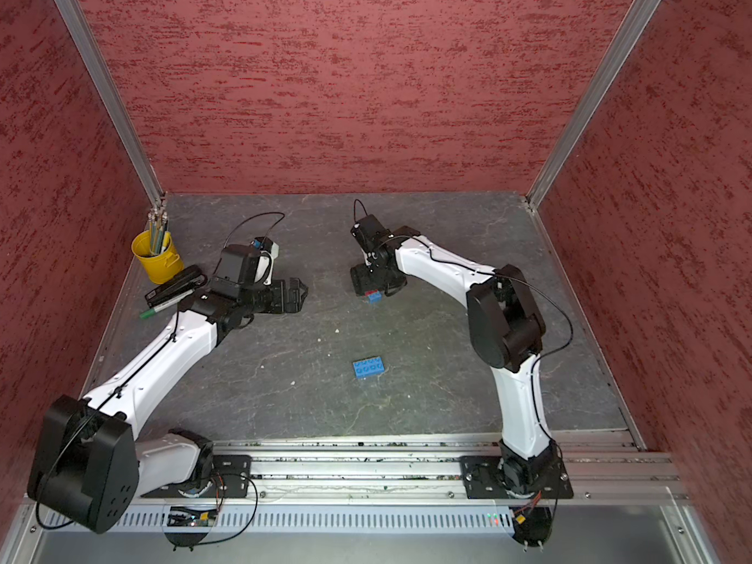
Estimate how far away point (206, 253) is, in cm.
109.7
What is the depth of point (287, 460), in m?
0.784
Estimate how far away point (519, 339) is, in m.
0.560
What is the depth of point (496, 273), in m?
0.584
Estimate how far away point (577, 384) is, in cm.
88.0
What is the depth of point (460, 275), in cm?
60.1
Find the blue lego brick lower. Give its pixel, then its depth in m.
(371, 366), 0.881 m
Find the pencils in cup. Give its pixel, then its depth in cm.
(159, 233), 95.5 cm
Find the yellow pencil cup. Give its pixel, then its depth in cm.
(160, 268), 98.2 cm
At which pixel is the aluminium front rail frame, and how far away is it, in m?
(313, 499), 0.736 m
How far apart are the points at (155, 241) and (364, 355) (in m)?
0.573
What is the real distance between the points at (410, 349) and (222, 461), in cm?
46.1
